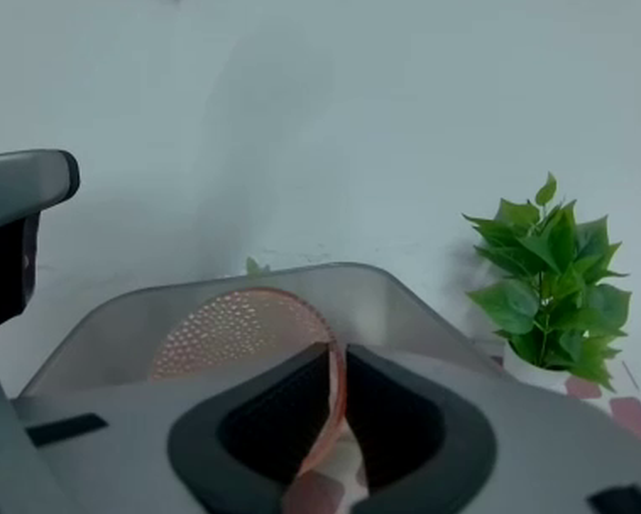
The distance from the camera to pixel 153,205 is 56 centimetres.
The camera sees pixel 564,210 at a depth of 23 centimetres.
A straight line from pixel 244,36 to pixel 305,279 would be 50 centimetres long.
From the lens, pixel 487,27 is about 22 centimetres away.
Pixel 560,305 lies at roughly 21 centimetres from the camera.
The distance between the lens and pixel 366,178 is 40 centimetres.
